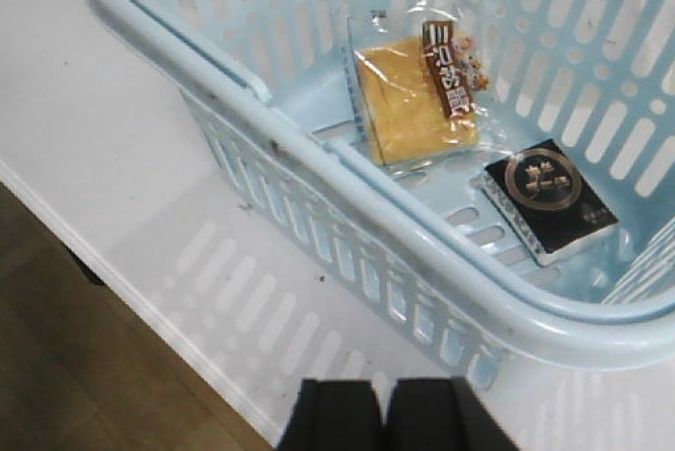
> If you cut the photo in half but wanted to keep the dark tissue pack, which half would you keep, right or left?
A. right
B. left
A. right
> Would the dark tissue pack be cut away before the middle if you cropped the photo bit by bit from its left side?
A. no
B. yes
A. no
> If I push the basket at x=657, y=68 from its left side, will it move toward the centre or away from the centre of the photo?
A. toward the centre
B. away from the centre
B. away from the centre
